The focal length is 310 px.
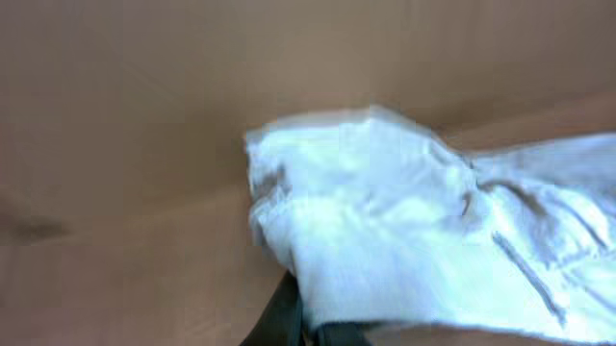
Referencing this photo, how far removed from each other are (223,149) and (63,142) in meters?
0.249

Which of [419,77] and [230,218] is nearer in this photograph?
[419,77]

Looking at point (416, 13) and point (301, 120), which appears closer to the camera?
point (416, 13)

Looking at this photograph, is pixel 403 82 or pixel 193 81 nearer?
pixel 193 81

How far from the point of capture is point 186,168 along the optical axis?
60.8 cm

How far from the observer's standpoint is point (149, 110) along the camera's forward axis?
0.476 metres

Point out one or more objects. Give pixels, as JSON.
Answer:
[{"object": "cloth", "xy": [403, 240]}]

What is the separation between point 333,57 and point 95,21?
308 mm

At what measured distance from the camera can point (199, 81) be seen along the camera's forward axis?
1.490 ft

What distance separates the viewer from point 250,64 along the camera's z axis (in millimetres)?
453

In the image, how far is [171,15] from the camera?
37.1cm

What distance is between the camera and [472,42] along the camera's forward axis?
519 mm

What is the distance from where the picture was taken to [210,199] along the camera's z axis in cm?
66.0

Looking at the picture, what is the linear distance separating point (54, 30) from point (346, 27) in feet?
1.176

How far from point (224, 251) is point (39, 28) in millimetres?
422

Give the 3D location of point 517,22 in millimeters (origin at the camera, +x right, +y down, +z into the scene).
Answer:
(342, -248, 507)

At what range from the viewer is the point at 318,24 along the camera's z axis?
1.398 ft

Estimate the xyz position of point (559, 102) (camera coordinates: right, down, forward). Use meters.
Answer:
(0.572, -0.163, 0.705)
